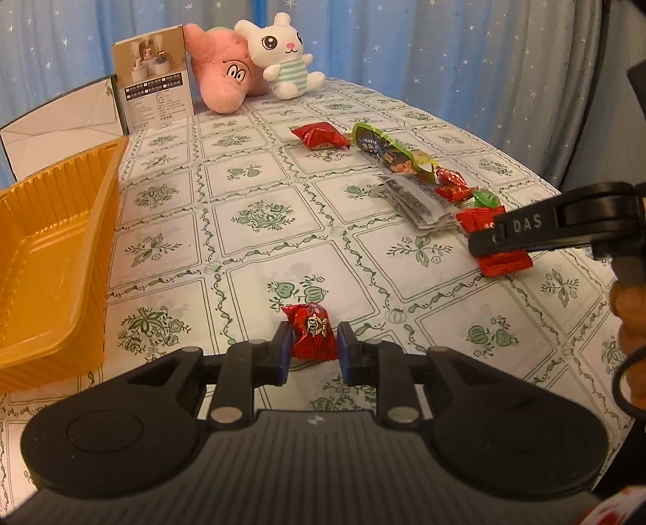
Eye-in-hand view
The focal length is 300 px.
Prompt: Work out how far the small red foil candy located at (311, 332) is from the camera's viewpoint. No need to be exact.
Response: The small red foil candy located at (311, 332) sits about 6 in away.

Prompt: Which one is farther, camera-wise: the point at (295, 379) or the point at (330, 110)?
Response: The point at (330, 110), by depth.

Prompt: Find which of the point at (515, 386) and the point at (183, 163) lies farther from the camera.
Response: My answer is the point at (183, 163).

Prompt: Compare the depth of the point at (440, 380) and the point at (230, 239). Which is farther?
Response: The point at (230, 239) lies farther out.

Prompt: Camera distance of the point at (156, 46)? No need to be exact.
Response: The camera is 15 in from the point at (156, 46).

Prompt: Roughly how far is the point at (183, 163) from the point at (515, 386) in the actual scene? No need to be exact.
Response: It's about 15 in.

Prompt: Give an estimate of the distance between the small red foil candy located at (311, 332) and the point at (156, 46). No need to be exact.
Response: Just about 21 in.

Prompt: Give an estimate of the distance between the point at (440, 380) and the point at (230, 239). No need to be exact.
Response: Around 8 in.

